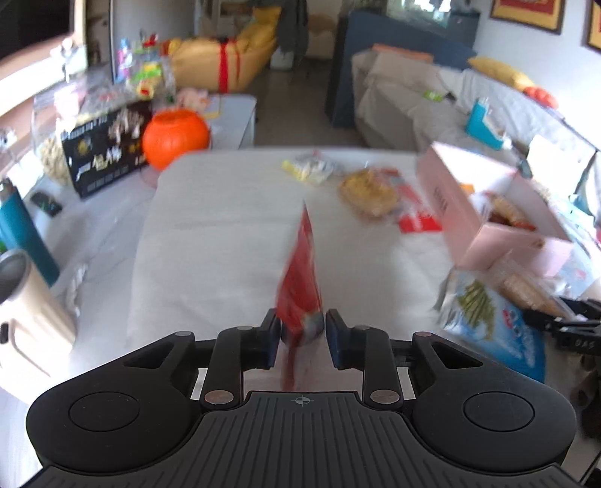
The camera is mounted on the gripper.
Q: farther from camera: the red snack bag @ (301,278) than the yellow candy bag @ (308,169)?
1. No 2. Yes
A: 1
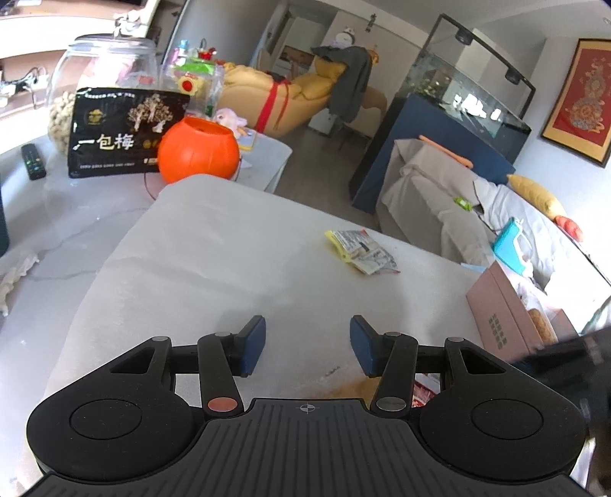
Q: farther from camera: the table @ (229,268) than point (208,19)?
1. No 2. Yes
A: 1
